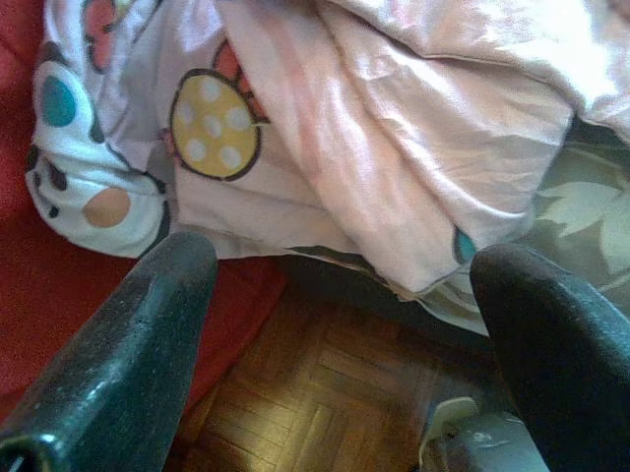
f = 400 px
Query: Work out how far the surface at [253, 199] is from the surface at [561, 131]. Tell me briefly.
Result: Straight line: 17.5 cm.
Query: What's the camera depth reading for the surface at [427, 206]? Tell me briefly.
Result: Roughly 20.5 cm from the viewpoint.
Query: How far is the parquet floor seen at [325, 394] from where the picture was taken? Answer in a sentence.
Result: It's 58.2 cm away.
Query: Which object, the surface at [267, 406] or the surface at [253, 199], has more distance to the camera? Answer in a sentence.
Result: The surface at [267, 406] sits farther back.
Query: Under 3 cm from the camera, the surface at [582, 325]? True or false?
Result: false
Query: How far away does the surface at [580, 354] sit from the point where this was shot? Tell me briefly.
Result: About 6.4 cm.
